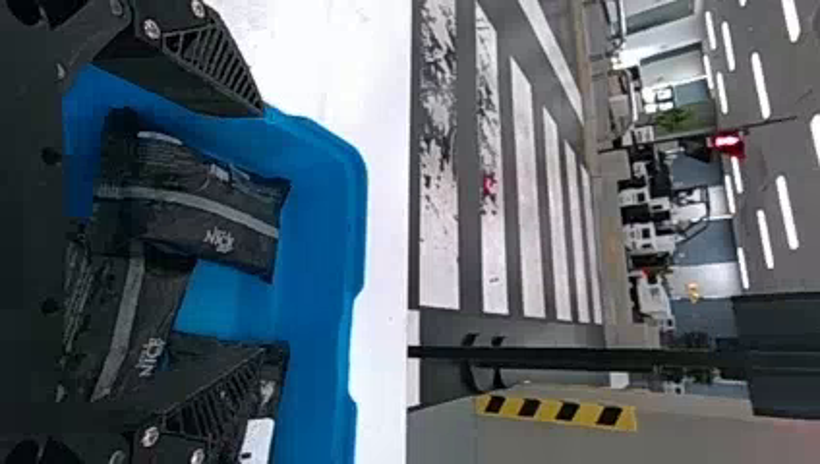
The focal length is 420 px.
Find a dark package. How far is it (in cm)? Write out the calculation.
Location: (180, 202)
Endpoints: (99, 179), (280, 207)
Apparent span = √((280 - 99)² + (207 - 179)²) = 183 px
Actual span ≈ 11.8 cm
Distance = focal length × actual span / apparent span = 420 × 11.8 / 183 = 27.1 cm
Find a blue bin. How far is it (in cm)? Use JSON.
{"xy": [236, 308], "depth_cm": 31.9}
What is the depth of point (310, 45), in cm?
43.1
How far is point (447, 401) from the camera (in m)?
2.09
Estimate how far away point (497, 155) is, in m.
3.12
